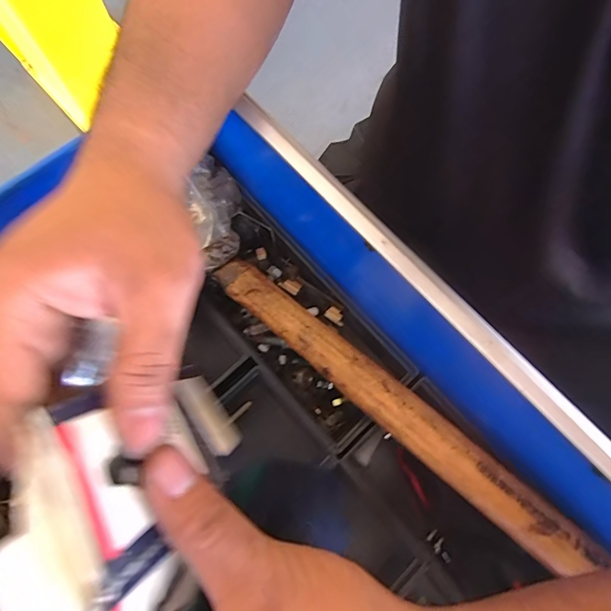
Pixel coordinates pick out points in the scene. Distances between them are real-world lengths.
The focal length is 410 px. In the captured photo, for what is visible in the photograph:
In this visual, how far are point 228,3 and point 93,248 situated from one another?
0.167 meters

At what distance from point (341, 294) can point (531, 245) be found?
0.495 ft

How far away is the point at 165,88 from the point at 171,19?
0.045 meters

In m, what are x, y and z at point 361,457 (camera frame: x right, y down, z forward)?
(0.045, 0.123, 0.341)

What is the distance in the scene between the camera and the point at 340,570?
15.6 cm

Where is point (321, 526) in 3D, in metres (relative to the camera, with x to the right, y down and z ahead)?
(0.008, 0.117, 0.225)

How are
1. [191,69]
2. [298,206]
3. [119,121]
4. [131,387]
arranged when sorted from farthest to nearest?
[298,206] → [191,69] → [119,121] → [131,387]

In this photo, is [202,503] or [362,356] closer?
[202,503]

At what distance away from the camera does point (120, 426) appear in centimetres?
14.6

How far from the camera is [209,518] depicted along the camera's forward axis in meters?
0.145

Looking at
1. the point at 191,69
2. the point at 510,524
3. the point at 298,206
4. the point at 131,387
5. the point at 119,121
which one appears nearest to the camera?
the point at 131,387

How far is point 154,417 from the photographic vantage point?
152 millimetres

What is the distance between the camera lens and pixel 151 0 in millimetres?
202

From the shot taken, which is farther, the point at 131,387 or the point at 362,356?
the point at 362,356

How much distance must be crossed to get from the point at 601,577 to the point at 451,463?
4.24 inches

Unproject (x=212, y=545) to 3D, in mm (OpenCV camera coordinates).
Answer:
(-31, 81, 142)

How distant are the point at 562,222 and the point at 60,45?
130.8 cm

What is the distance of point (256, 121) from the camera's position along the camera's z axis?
0.840 feet

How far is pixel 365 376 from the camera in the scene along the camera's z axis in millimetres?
307

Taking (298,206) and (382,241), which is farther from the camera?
(298,206)

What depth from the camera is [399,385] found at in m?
0.309

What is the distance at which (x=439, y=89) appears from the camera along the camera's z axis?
9.45 inches

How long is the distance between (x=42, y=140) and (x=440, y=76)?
104.9 cm
